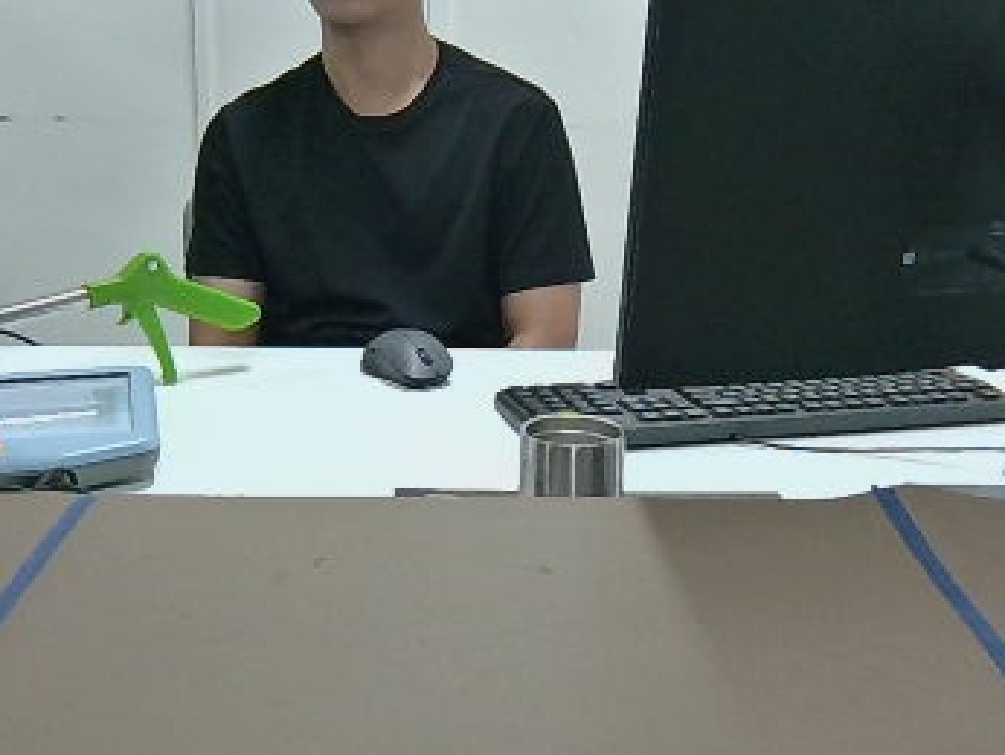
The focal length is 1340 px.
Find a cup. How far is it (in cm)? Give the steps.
Pixel: (567, 451)
Endpoints: (521, 454), (623, 454)
Apparent size = 623 - 521 = 102 px
Physical size ~ 5.4 cm
Distance = focal length * physical size / apparent size = 1340 * 5.4 / 102 = 70.9 cm
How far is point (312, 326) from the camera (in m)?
1.55
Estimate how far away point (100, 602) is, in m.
0.55
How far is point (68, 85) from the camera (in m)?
2.47
